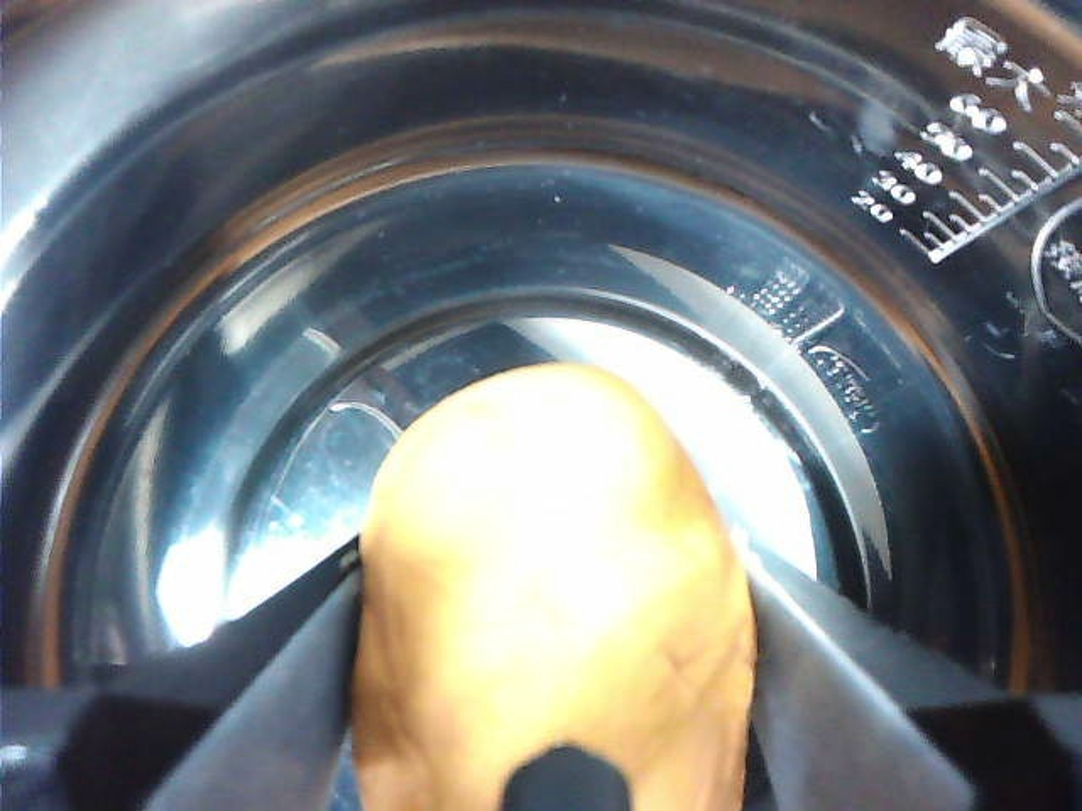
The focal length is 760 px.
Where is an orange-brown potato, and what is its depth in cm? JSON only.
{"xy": [558, 600], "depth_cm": 9.1}
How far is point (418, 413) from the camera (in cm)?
17.5
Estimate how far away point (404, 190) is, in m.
0.149
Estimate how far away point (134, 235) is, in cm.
12.5
